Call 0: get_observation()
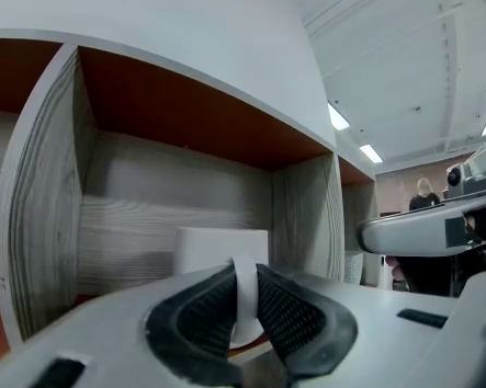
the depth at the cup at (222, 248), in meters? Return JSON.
{"value_m": 0.119}

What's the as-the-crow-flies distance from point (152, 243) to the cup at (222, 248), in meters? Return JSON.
{"value_m": 0.124}

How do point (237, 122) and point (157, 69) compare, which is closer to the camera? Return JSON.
{"value": "point (157, 69)"}

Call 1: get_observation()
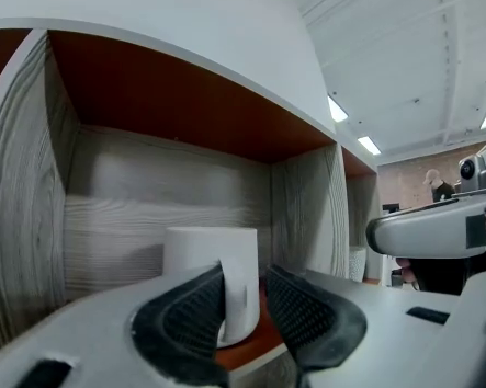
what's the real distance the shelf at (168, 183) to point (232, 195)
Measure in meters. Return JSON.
{"value_m": 0.096}

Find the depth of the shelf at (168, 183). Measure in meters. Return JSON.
{"value_m": 0.199}

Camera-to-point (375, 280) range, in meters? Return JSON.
{"value_m": 0.327}

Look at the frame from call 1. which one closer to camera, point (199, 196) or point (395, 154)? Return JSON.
{"value": "point (199, 196)"}

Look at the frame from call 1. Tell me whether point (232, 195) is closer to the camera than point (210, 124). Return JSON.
{"value": false}

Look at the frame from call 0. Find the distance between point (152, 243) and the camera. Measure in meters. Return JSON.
{"value_m": 0.191}

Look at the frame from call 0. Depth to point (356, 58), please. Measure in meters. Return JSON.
{"value_m": 1.310}

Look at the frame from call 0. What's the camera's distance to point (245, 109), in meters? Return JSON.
{"value_m": 0.142}

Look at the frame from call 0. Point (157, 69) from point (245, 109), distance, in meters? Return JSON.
{"value_m": 0.081}

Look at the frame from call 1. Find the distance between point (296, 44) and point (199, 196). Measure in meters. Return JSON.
{"value_m": 0.701}

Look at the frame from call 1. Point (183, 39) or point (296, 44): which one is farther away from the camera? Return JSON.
{"value": "point (296, 44)"}

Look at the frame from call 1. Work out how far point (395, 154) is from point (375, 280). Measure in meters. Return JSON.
{"value_m": 5.117}

